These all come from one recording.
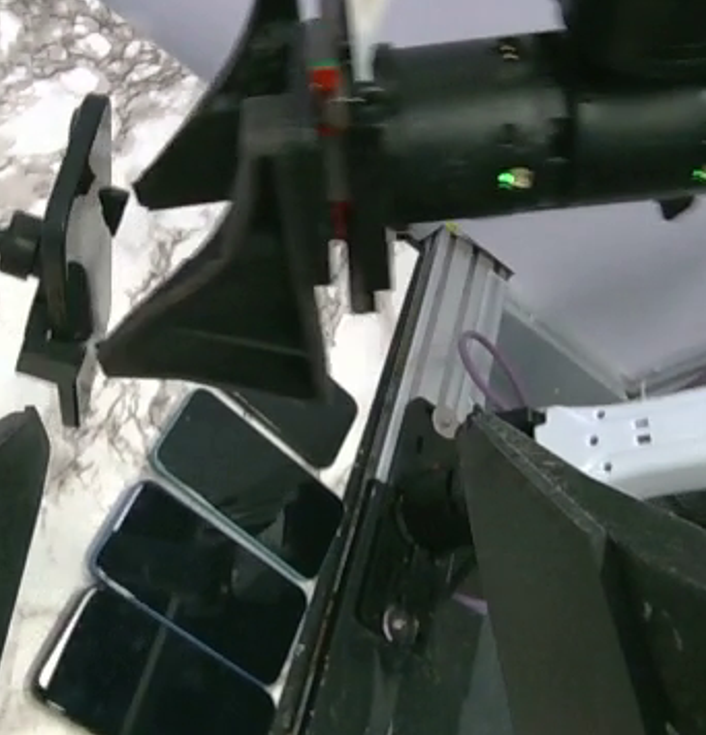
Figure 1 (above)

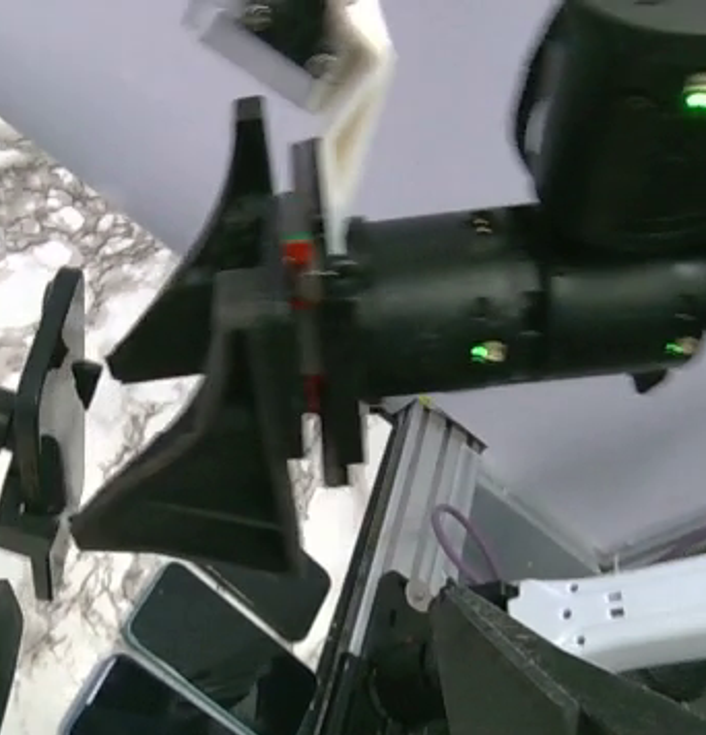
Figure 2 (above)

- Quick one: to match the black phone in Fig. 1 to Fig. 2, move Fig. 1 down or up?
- Down.
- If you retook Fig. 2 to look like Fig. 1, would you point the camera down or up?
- Down.
